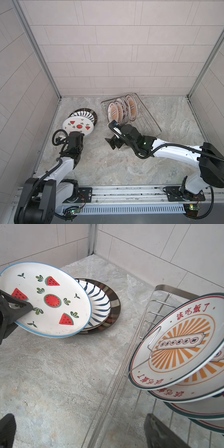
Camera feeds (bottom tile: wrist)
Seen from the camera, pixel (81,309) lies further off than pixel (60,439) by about 116 mm.
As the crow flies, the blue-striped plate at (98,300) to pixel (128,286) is 156 mm.
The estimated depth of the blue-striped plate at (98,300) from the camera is 420 mm.
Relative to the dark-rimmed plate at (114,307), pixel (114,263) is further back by 226 mm.
